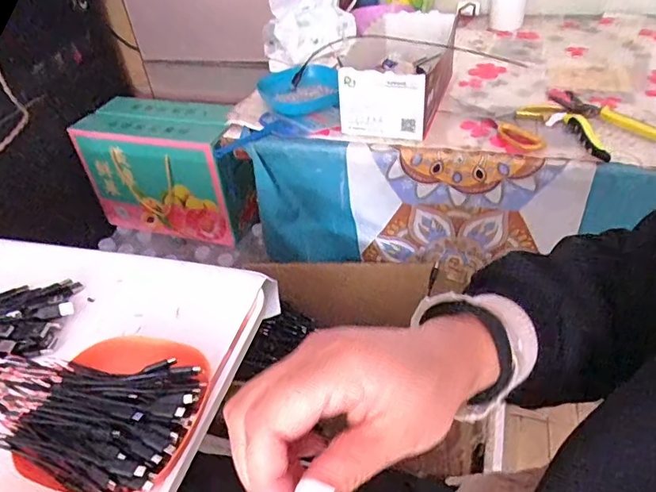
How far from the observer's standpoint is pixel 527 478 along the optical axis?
0.349m

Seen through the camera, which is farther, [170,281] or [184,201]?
[184,201]

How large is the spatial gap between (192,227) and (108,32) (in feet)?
1.357

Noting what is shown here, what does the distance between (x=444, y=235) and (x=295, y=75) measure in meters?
0.355

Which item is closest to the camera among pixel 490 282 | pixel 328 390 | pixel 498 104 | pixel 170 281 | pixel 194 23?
pixel 328 390

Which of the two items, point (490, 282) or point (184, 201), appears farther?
point (184, 201)

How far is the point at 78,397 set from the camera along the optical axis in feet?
1.309

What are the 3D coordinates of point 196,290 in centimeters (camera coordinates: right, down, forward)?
(-14.0, 4.8, 53.5)

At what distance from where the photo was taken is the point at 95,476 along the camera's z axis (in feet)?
1.161

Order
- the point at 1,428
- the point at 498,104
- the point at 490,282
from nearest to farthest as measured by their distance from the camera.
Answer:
the point at 490,282 < the point at 1,428 < the point at 498,104

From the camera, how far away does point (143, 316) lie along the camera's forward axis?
509 mm

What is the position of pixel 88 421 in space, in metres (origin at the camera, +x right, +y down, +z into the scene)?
(-0.181, 0.132, 0.379)

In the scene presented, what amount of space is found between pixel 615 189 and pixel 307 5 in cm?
55.6

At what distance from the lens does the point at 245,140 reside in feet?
2.437

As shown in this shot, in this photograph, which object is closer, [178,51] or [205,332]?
[205,332]

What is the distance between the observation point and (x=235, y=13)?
2.868ft

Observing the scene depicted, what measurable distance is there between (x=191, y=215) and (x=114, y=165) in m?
0.175

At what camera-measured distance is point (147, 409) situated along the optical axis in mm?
391

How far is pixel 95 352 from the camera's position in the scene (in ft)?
1.448

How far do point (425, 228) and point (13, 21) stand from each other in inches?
31.08

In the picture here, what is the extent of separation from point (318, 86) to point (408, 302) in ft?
1.267

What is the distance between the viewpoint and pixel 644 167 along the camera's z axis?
614 millimetres

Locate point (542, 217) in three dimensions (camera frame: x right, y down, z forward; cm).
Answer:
(28.9, -3.9, 67.7)
